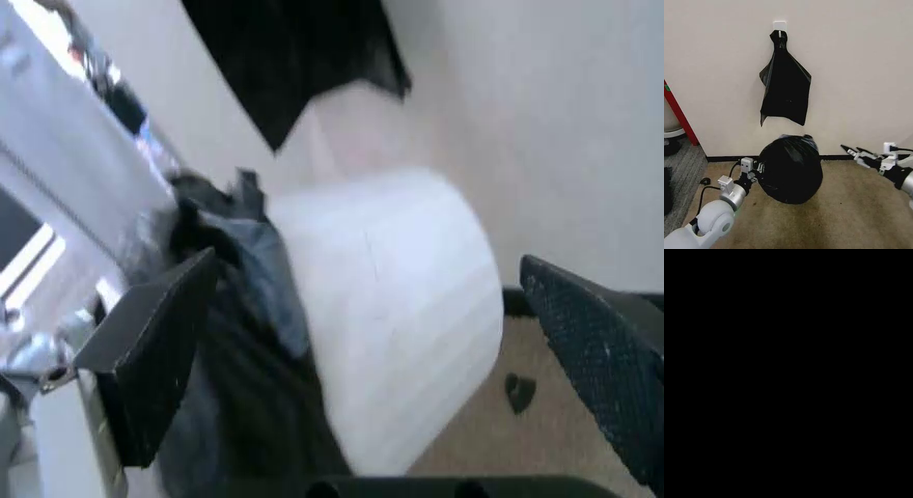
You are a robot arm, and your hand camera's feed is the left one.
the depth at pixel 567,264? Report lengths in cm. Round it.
48

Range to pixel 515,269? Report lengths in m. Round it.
0.54

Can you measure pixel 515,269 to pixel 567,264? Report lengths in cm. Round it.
8

